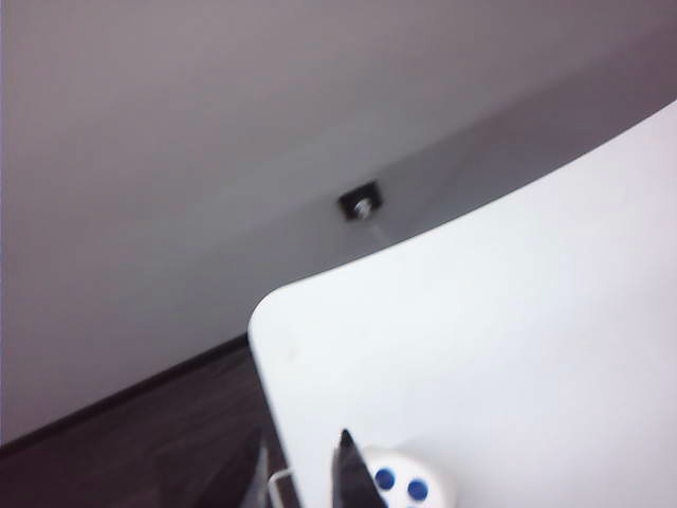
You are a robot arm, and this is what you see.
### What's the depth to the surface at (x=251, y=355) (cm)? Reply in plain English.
Depth: 134.3 cm.

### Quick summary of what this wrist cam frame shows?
A tilted, slightly blurry view of a white tabletop with a rounded corner, a grey wall with a small black fitting behind it, dark floor at lower left, and dark gripper tips near a white item with blue dots at the bottom.

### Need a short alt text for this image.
Tilted gripper view of a white table against a grey wall.

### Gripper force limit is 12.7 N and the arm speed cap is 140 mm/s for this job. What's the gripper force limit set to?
12.7 N

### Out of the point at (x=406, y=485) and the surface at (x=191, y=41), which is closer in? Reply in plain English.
Should be the point at (x=406, y=485).

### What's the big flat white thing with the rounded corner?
A tabletop

